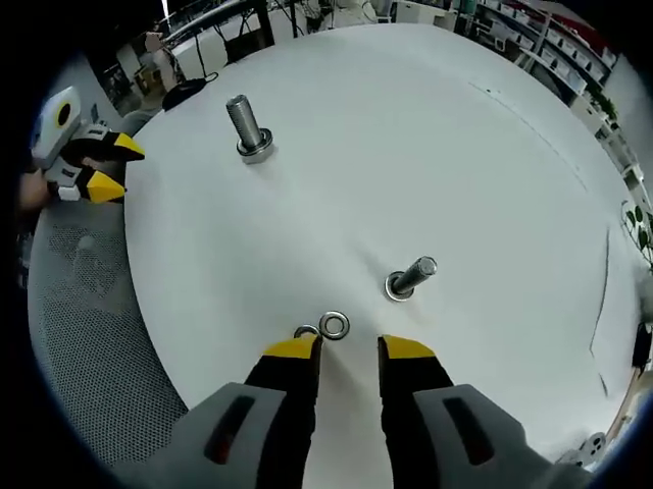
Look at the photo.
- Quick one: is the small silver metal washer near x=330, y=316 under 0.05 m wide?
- yep
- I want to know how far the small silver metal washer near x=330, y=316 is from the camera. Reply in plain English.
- Along the camera's viewing axis, the small silver metal washer near x=330, y=316 is 0.14 m out.
